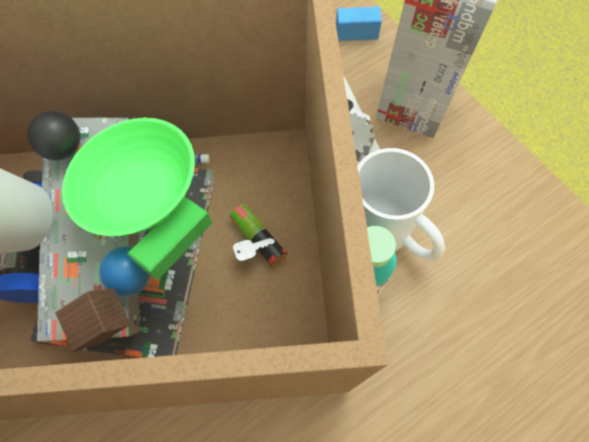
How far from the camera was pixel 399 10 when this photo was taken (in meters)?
1.68

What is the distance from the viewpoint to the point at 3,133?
516mm

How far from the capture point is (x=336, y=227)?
31.9 cm

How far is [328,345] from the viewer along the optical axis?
25.4cm

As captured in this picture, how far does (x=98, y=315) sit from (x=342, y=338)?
170mm

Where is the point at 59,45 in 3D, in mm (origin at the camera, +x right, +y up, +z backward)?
(-200, 149, -409)

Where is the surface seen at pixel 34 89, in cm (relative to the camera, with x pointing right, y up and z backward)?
(-24.7, 12.5, -45.7)

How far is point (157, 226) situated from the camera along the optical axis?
14.34 inches

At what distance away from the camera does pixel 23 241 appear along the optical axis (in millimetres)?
372

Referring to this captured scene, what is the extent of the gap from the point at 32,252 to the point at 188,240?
17.6 centimetres

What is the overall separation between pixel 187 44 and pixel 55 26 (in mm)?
105

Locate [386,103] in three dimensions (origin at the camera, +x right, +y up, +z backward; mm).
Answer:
(100, 128, -539)

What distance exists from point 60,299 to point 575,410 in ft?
1.50

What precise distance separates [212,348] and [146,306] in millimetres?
75

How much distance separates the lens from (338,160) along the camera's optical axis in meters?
0.30

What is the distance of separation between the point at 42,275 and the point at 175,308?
4.87 inches

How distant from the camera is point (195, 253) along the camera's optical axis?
1.622 ft

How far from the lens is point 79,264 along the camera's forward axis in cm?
39.6
